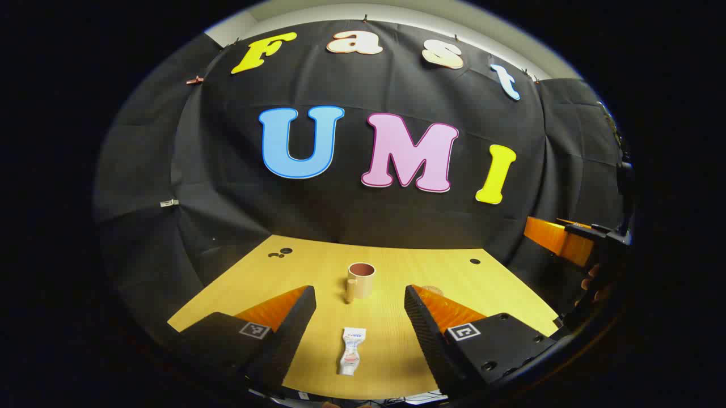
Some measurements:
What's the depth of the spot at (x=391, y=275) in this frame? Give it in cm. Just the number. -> 57.7
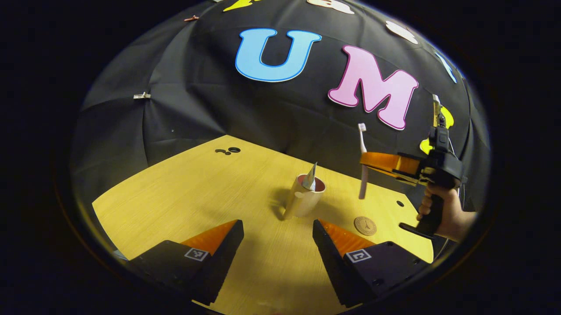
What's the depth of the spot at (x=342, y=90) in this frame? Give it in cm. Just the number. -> 39.9
